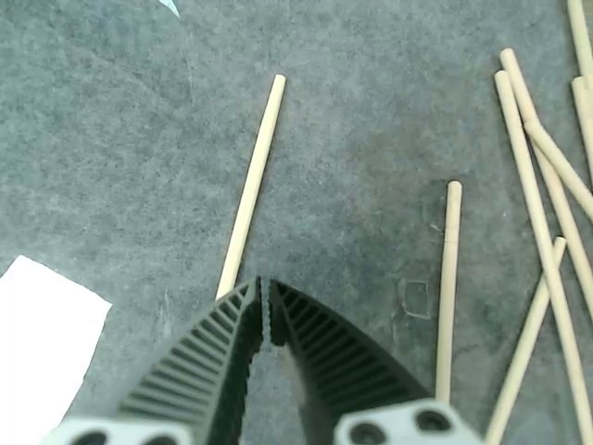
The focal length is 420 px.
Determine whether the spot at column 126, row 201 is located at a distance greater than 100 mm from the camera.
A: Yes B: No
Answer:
A
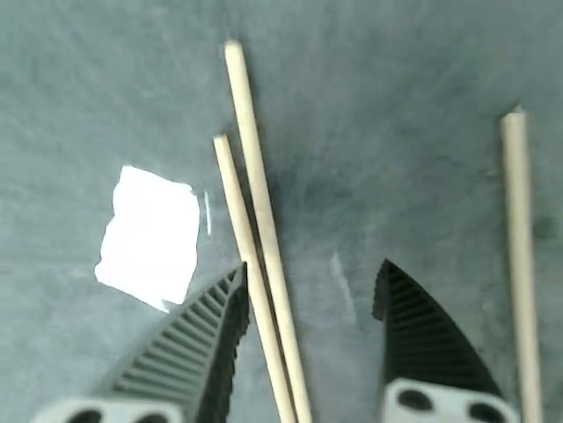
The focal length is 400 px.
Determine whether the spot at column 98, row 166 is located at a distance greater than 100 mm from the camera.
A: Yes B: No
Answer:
A
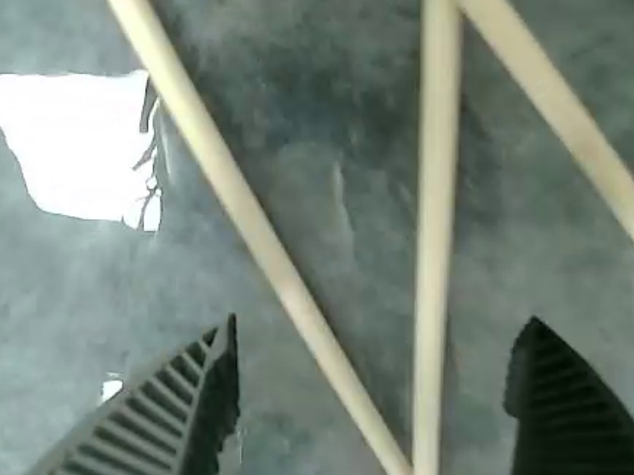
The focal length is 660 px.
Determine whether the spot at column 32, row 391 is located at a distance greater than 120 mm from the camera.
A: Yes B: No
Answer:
A
